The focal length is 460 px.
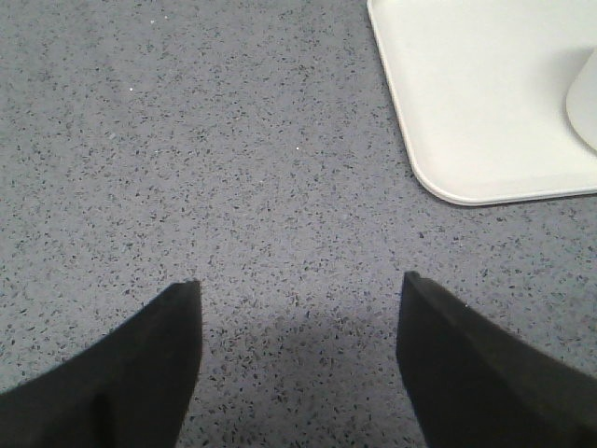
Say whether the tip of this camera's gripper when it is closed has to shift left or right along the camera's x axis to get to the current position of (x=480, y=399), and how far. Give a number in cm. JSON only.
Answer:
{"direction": "right", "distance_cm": 2.9}

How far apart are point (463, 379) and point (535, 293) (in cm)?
21.2

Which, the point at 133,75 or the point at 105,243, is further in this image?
the point at 133,75

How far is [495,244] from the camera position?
277mm

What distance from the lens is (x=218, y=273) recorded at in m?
0.267

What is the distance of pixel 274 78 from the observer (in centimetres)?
34.2

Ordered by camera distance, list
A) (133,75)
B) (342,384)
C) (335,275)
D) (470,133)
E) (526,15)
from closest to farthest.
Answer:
(342,384), (335,275), (470,133), (133,75), (526,15)

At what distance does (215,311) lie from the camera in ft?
0.840

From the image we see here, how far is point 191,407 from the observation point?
23.2 centimetres

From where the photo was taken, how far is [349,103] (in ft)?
1.084

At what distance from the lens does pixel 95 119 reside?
322mm

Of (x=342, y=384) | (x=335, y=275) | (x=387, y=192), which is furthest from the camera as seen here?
(x=387, y=192)

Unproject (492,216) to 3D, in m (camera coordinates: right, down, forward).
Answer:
(0.119, 0.007, 0.286)

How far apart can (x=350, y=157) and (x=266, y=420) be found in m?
0.167

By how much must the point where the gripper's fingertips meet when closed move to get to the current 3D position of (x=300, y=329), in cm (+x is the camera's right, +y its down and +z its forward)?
(0.1, 3.5, 13.5)

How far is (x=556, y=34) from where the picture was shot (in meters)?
0.364

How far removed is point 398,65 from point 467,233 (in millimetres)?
141

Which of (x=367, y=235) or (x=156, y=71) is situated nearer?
(x=367, y=235)

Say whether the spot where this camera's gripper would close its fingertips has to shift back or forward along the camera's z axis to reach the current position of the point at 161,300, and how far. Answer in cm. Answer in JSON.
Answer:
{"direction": "back", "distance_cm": 1.8}

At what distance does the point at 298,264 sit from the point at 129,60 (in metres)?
0.209

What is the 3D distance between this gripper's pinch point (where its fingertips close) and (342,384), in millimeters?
137

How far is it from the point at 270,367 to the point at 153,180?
0.140m

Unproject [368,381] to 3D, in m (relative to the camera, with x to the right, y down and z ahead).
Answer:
(0.036, 0.091, 0.239)

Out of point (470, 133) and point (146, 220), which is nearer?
point (146, 220)

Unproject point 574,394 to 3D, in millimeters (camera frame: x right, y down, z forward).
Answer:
(37, 25, 63)

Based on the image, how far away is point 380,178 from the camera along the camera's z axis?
0.299 m

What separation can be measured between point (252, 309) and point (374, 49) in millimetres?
222
